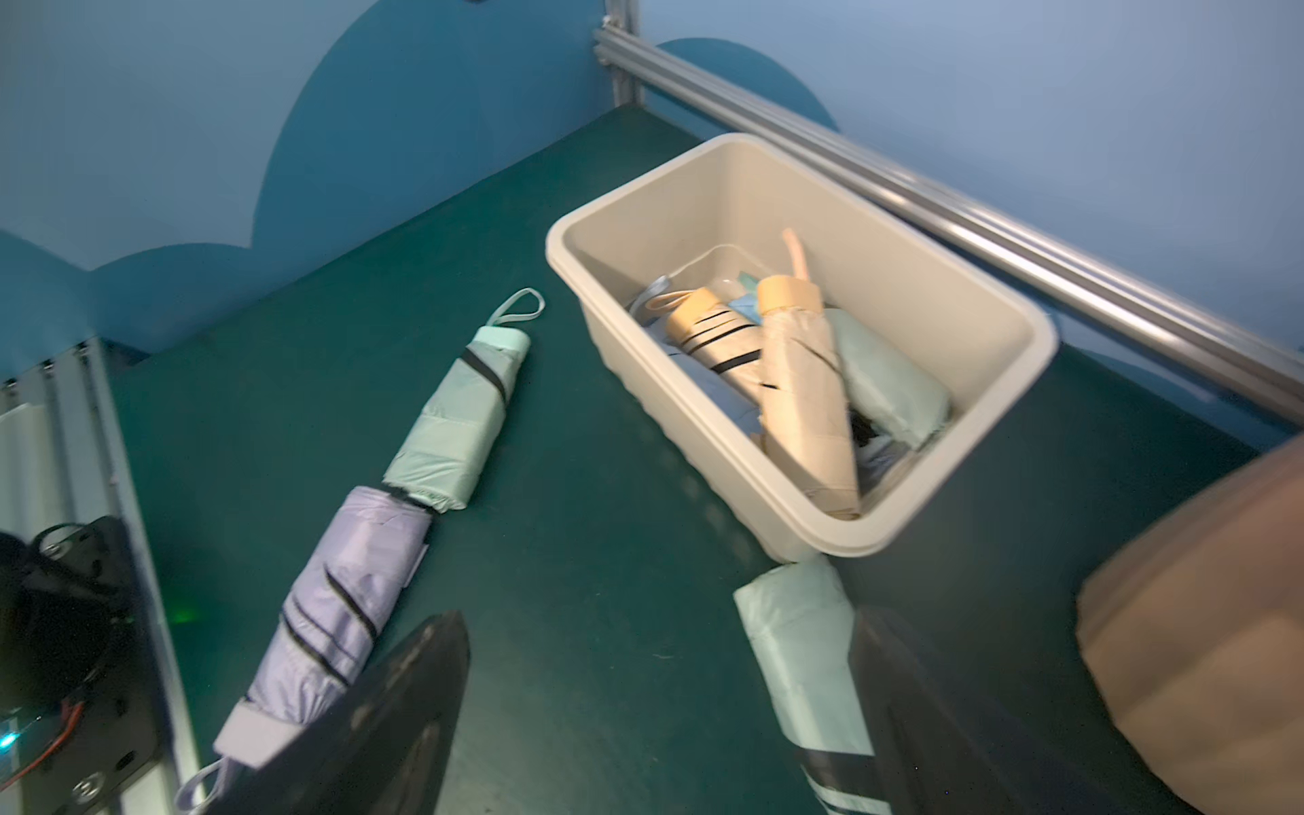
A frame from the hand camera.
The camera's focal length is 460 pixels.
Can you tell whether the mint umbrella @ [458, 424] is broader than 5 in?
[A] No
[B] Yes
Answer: [A]
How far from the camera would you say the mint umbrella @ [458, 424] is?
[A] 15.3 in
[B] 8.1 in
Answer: [A]
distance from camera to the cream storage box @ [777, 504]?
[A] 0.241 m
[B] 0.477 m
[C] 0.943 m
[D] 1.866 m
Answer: [A]
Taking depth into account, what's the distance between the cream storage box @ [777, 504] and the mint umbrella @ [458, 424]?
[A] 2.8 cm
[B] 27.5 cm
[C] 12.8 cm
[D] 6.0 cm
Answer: [B]
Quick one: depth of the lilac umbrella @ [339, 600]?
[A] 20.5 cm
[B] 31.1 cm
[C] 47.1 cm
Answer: [B]
